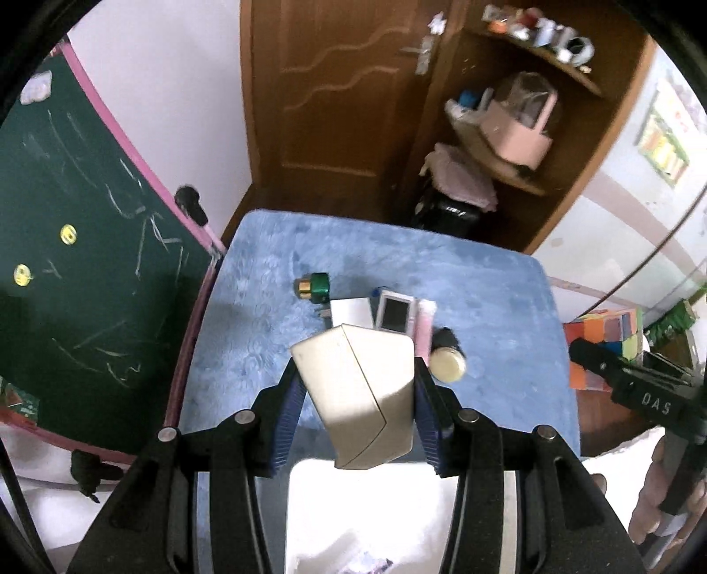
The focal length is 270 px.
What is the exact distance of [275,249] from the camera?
0.45m

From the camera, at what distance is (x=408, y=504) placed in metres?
0.27

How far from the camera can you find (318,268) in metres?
0.44

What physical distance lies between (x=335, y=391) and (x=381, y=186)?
1.47 metres

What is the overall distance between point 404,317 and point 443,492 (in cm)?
26.0

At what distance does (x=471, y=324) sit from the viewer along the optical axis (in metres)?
0.42

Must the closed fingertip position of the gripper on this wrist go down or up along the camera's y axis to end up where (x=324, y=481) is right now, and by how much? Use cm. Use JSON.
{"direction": "down", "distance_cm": 15.8}

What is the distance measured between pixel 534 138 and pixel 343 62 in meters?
0.81

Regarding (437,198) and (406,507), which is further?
(437,198)

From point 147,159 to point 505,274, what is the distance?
3.167ft

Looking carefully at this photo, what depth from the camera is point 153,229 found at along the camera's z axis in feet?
1.31

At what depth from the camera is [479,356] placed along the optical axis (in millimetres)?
393

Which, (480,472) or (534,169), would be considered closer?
(480,472)

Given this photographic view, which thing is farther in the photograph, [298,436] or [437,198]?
[437,198]

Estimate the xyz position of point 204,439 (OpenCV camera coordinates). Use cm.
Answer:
(-4.4, 4.3, 6.3)

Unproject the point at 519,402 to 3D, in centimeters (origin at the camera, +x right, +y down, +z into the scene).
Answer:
(26.7, 17.4, 35.7)

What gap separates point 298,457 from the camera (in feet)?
0.96

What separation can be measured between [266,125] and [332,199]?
564 mm

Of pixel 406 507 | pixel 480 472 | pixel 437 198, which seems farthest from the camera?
pixel 437 198

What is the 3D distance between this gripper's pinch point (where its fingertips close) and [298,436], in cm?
23.9

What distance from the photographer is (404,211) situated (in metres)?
1.46

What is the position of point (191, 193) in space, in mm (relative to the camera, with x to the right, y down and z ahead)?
(-340, -212, 466)

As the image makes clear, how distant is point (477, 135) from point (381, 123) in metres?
0.50

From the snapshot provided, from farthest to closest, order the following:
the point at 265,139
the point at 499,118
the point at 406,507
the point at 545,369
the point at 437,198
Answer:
the point at 265,139
the point at 437,198
the point at 499,118
the point at 545,369
the point at 406,507

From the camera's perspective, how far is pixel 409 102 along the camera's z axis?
970mm

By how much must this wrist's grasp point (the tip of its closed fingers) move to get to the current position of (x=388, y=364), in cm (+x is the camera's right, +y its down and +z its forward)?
(1.3, -0.9, -3.2)

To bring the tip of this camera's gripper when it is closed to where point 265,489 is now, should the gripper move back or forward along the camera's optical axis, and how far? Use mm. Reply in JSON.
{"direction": "forward", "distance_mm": 133}
